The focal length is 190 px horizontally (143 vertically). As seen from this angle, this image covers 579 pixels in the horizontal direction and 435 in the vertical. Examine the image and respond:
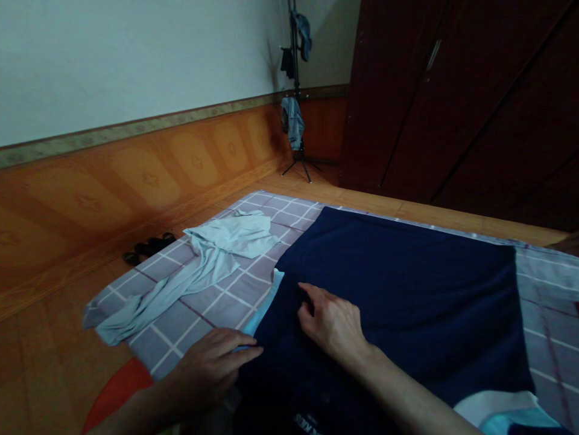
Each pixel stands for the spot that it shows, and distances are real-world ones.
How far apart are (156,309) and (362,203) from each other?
153.2 cm

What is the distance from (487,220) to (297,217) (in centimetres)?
170.2

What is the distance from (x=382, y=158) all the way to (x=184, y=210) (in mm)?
1654

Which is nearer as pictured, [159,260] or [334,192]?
[159,260]

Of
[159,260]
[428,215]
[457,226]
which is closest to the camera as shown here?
[159,260]

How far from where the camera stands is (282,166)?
2214 millimetres

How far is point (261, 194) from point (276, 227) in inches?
7.96

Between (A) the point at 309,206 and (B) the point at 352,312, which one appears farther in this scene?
(A) the point at 309,206

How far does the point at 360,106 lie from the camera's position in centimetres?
118.4

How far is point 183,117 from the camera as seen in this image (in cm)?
121.6

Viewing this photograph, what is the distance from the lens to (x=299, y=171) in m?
2.08

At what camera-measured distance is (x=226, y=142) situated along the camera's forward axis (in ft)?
5.14

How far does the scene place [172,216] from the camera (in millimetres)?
1517

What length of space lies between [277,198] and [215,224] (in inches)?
9.08

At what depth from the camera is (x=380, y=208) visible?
4.933ft

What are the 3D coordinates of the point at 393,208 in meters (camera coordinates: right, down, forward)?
(0.818, -0.096, 1.532)

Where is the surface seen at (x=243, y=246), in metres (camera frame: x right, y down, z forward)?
(-0.110, 0.091, 0.445)

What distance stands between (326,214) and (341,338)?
0.35 m

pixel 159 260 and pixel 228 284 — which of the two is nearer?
pixel 228 284

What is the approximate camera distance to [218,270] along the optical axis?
40.2 cm

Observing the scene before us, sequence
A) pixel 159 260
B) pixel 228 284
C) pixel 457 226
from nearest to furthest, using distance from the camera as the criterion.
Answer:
1. pixel 228 284
2. pixel 159 260
3. pixel 457 226

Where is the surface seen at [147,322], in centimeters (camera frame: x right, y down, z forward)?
(-25.4, 24.7, 32.6)

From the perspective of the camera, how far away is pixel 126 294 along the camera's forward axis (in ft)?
1.23
